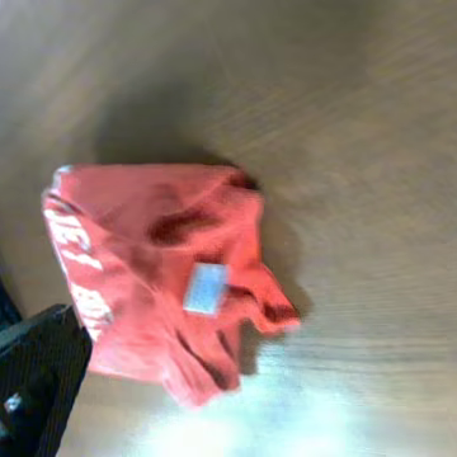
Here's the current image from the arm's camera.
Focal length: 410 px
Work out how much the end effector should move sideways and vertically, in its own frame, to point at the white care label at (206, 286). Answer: 5.3 cm to the left; 8.6 cm down.
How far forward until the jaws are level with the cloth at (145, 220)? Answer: Around 19.9 cm.
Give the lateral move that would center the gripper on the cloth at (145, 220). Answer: 9.9 cm to the left.
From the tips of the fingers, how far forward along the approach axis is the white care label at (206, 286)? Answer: Around 17.2 cm.
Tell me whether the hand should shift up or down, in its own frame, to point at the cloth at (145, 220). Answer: Down.
